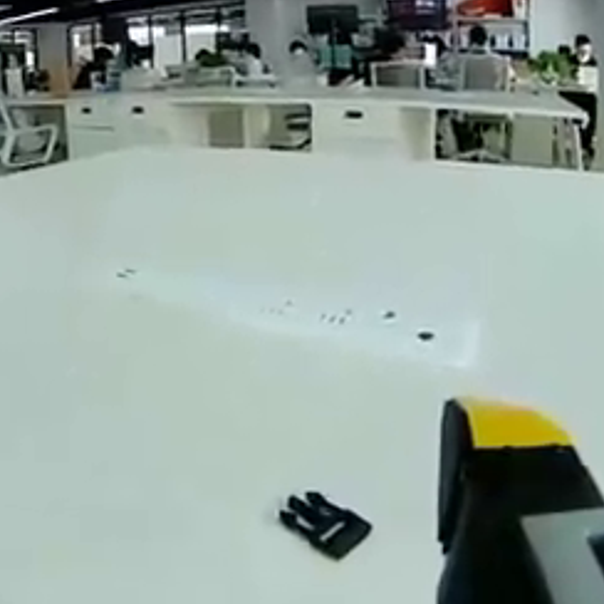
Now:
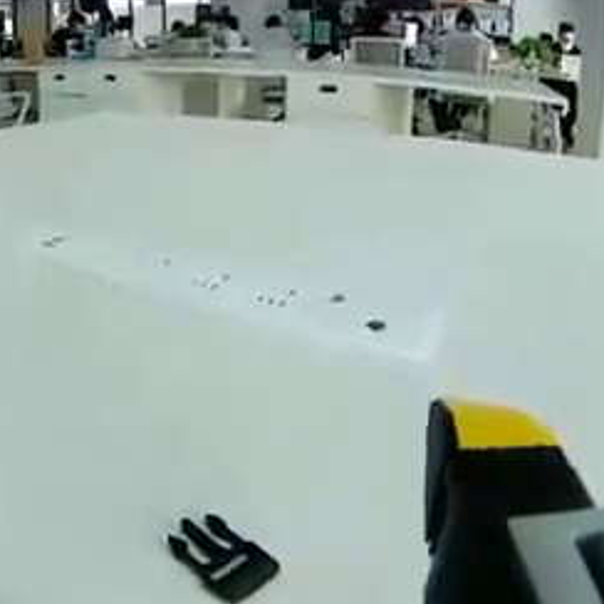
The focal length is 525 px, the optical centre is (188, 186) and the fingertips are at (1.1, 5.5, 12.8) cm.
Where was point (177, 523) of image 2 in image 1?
[284, 501]
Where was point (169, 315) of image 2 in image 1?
[241, 336]
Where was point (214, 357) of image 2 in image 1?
[287, 370]
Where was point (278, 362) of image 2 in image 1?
[343, 372]
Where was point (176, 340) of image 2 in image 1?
[251, 357]
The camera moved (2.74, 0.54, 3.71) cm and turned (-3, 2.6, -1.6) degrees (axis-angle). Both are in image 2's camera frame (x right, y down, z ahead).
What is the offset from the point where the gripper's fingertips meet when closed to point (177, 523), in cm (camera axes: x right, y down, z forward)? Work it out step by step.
In image 1: (284, 501)
Lens distortion: too large to triangulate
Estimated depth ≈ 15.0 cm
Right of the camera ≈ -0.4 cm
Down from the camera ≈ 11.4 cm
Offset = (right, down, depth) - fingertips = (-0.4, 11.4, 15.0) - (1.1, 5.5, 12.8) = (-1.5, 5.9, 2.2) cm
Between the fingers? no
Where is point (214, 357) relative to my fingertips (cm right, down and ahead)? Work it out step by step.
In image 1: (287, 370)
Lens distortion: too large to triangulate
Estimated depth ≈ 25.4 cm
Right of the camera ≈ 1.3 cm
Down from the camera ≈ 8.6 cm
Offset = (right, down, depth) - fingertips = (1.3, 8.6, 25.4) - (1.1, 5.5, 12.8) = (0.2, 3.1, 12.6) cm
Between the fingers? no
